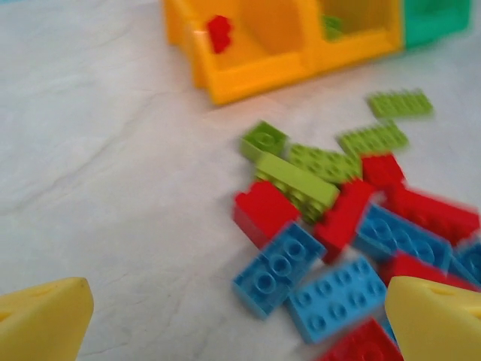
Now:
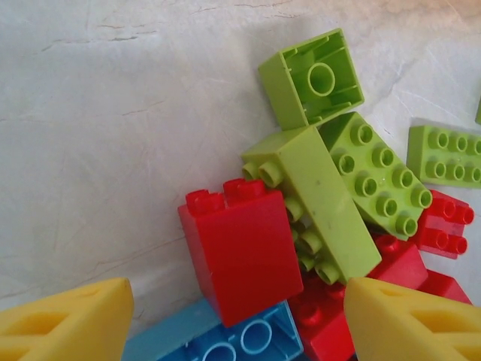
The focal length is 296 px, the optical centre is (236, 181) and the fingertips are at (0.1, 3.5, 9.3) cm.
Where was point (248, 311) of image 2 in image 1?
[277, 228]
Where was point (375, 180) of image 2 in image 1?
[318, 162]
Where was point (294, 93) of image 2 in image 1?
[254, 148]
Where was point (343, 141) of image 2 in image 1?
[289, 154]
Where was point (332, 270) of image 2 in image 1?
[315, 203]
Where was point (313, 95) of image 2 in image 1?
[266, 146]
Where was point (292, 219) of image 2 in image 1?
[282, 191]
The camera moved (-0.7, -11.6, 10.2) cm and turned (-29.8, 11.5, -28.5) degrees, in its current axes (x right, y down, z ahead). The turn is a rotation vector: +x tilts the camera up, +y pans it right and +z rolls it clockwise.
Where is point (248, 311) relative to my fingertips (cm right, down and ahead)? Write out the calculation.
Match in image 1: (277, 228)
Lens distortion: small
Without the rotation = (277, 228) rotated by (29.8, -11.5, 28.5) degrees = (230, 75)
Shift in y = 75 - 311 = -236 px
Pixels from centre = 75 - 181 = -106 px
Depth = (focal length * move down - pixels from centre * move ahead) / shift = (296 * (-11.6) - (-106) * 10.2) / (-236) = (-3433.6 - (-1081.2)) / (-236) = -2352.4 / (-236) = 10.0 cm
Right of the camera = (x - centre x) * depth / focal length = (248 - 236) * 10.0 / 296 = 0.4 cm
Down from the camera = (y - centre y) * depth / focal length = (311 - 181) * 10.0 / 296 = 4.4 cm
From the fingertips = (right, down, depth) - fingertips = (0.4, 4.4, 10.0) - (0.1, 3.5, 9.3) = (0.3, 0.9, 0.7) cm
Between the fingers? maybe
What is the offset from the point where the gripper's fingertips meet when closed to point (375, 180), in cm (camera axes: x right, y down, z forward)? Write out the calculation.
Match in image 1: (318, 162)
Lens distortion: small
Without the rotation = (318, 162) rotated by (29.8, -11.5, 28.5) degrees = (305, 32)
Shift in y = 32 - 180 = -148 px
Pixels from centre = 32 - 181 = -149 px
Depth = (focal length * move down - pixels from centre * move ahead) / shift = (296 * (-11.6) - (-149) * 10.2) / (-148) = (-3433.6 - (-1519.8)) / (-148) = -1913.8 / (-148) = 12.9 cm
Right of the camera = (x - centre x) * depth / focal length = (375 - 236) * 12.9 / 296 = 6.1 cm
Down from the camera = (y - centre y) * depth / focal length = (180 - 181) * 12.9 / 296 = 0.0 cm
From the fingertips = (right, down, depth) - fingertips = (6.1, 0.0, 12.9) - (0.1, 3.5, 9.3) = (6.0, -3.5, 3.6) cm
Between the fingers? no
